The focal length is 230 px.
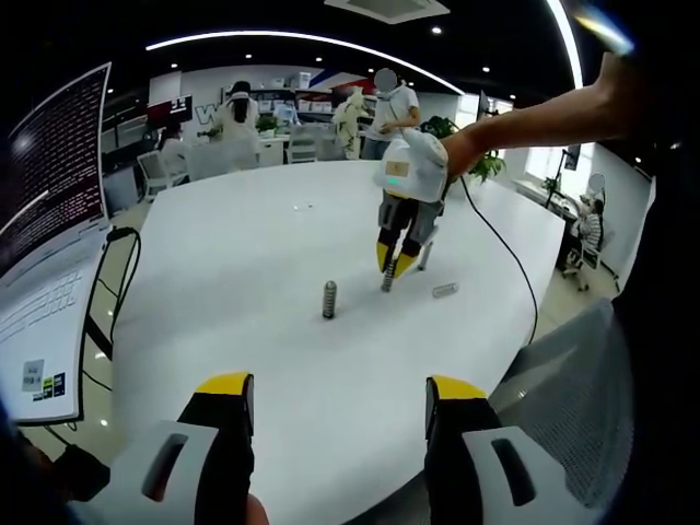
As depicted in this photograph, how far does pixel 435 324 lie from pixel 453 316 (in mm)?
40

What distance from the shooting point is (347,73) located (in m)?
4.314

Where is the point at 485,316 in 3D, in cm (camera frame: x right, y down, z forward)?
(23.3, 7.3, 32.9)

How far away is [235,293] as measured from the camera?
32.8 centimetres

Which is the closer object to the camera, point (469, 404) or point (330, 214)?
point (469, 404)

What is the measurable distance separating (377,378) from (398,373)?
2.7 cm

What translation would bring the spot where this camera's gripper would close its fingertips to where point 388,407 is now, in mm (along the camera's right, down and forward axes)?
(43, 84, 97)

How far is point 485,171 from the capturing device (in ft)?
2.505

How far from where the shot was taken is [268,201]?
2.102 feet

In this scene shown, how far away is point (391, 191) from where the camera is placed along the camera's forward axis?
0.765 feet

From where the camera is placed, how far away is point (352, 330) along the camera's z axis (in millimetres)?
295

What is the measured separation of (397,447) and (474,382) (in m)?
0.131

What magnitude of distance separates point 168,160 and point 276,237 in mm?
2649

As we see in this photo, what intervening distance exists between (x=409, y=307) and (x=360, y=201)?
1.457 feet

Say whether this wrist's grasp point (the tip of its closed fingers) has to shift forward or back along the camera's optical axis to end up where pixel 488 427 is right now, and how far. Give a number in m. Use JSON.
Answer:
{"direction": "back", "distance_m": 0.059}

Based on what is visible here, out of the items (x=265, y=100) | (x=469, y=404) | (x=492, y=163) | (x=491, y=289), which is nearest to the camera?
(x=469, y=404)

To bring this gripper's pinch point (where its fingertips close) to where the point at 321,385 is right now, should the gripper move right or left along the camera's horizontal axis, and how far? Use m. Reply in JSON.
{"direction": "left", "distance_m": 0.029}

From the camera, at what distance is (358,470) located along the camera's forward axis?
156 mm

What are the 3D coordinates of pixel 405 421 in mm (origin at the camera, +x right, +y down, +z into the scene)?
(63, 155, 199)

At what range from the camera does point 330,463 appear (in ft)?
0.528

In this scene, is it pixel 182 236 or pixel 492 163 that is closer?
pixel 182 236

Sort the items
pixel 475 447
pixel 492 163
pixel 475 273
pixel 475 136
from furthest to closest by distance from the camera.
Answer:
pixel 492 163 → pixel 475 273 → pixel 475 136 → pixel 475 447

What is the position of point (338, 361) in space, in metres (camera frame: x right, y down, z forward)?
(-0.007, 0.104, 0.257)

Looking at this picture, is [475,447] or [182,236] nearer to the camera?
[475,447]

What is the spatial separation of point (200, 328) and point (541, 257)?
881 millimetres

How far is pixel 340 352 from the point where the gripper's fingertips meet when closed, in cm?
15.6

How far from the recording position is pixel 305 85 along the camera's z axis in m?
4.195
